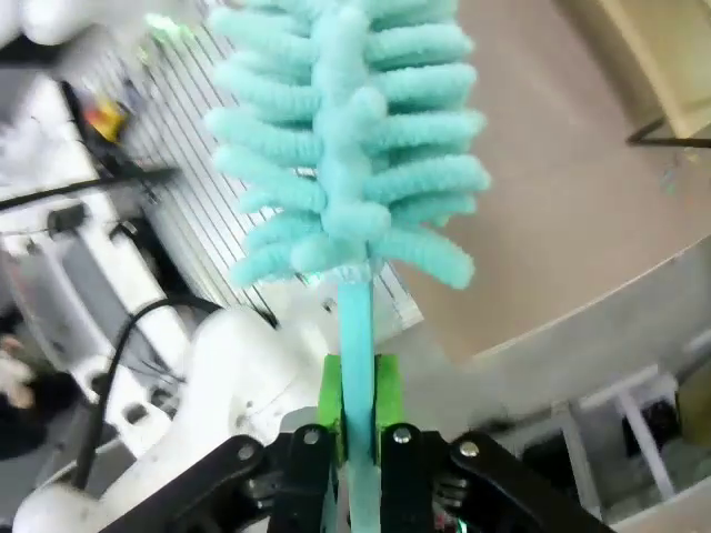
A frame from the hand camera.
By my estimate, the teal duster at (343, 144) is 3.5 in from the camera.
The spot at (511, 228) lies at a distance from the teal duster at (343, 144) of about 21.6 in.
The distance from the camera to the spot at (424, 130) is 3.6 in.
Of the spot at (613, 314) and the spot at (419, 207), the one with the larger depth is the spot at (613, 314).
Checking the spot at (227, 506) against the spot at (603, 430), the farther from the camera turns out to be the spot at (603, 430).
The distance between the lens and the spot at (552, 241) is 22.4 in.
From the viewpoint of this photo, the spot at (511, 228) is 22.9 in away.
